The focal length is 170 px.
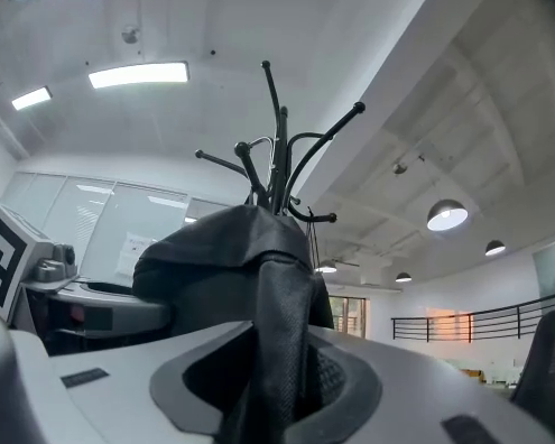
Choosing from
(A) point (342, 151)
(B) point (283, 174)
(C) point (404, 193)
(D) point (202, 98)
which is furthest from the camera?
(C) point (404, 193)

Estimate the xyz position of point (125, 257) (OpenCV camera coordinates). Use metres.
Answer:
(-1.664, 0.349, 1.432)

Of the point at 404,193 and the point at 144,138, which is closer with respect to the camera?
the point at 144,138

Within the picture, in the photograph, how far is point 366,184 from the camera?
9.272 ft

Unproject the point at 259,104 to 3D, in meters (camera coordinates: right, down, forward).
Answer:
(-0.216, -1.510, 1.971)

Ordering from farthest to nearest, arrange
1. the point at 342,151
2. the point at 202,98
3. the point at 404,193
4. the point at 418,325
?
1. the point at 418,325
2. the point at 404,193
3. the point at 202,98
4. the point at 342,151

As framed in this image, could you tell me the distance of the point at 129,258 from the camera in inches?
56.83

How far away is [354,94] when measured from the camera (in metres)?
0.800

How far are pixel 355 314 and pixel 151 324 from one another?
6.103 meters

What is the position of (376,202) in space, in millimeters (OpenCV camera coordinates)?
(1960, -418, 3141)

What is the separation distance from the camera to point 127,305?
0.286 ft

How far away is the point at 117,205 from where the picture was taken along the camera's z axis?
163.1 cm

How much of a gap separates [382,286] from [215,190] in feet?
16.354

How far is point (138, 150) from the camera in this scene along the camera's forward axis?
6.713ft

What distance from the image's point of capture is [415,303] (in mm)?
4092

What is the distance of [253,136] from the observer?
2309mm

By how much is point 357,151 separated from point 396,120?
1.679m

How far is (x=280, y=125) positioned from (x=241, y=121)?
2140 mm

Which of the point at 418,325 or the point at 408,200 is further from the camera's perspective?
the point at 418,325

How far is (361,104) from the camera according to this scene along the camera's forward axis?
0.254 metres

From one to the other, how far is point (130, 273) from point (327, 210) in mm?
3489

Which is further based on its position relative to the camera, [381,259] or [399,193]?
[381,259]

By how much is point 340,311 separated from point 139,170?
6.004m
